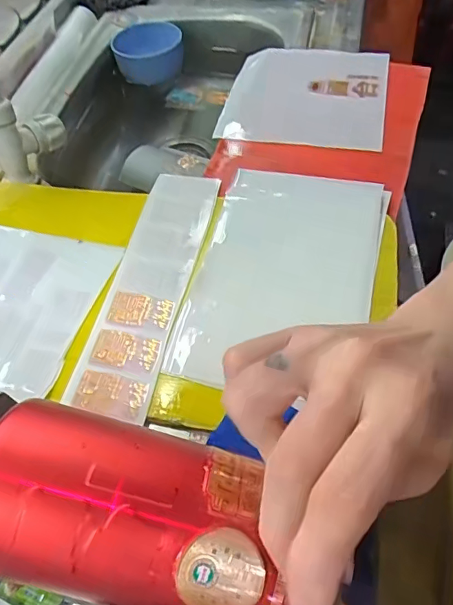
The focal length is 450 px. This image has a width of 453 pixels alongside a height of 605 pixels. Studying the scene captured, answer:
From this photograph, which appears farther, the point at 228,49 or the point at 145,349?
the point at 228,49

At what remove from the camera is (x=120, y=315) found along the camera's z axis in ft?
1.362

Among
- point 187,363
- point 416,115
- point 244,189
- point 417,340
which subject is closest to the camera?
point 417,340

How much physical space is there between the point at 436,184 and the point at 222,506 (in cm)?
164.0

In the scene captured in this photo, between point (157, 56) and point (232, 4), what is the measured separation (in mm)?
168

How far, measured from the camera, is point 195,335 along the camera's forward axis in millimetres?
395

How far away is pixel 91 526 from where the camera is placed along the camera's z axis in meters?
0.200

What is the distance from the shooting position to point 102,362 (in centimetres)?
39.1

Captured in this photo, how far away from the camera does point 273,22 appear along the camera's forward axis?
723mm

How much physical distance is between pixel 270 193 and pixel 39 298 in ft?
0.833

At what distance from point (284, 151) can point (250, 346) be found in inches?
15.01

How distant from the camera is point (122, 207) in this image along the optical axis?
49.5 cm

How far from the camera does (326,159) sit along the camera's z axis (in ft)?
1.628

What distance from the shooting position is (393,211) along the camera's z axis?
46.2cm

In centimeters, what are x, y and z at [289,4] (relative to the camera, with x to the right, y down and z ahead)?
(10.5, -49.8, 76.1)

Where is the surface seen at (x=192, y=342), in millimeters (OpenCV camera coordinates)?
(-29, 35, 393)

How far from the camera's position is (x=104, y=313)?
1.368 ft

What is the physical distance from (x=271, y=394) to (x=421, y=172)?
1616mm

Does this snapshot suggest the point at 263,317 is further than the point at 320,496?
Yes

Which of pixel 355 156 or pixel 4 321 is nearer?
pixel 4 321

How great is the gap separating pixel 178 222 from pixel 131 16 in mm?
510

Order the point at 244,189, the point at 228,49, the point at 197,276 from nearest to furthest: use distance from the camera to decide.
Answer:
the point at 197,276 < the point at 244,189 < the point at 228,49

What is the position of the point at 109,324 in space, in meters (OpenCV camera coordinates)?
(-0.106, 0.020, 0.410)
